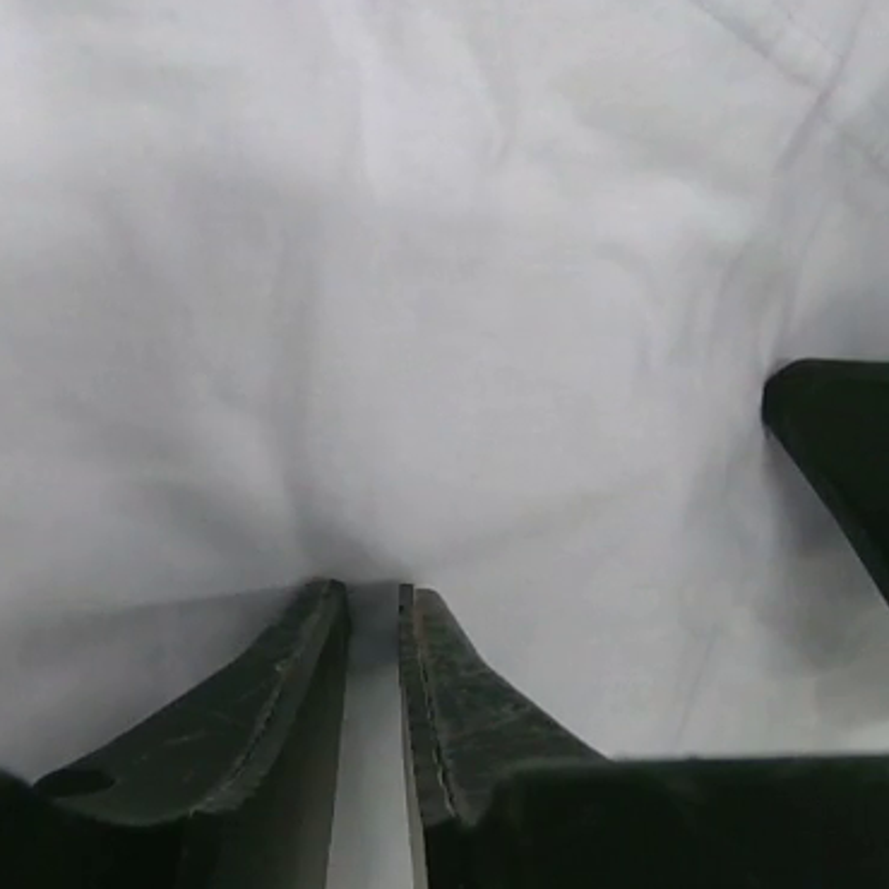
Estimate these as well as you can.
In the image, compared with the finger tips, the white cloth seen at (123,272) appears higher.
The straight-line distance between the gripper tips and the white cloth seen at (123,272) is 2.4 inches.
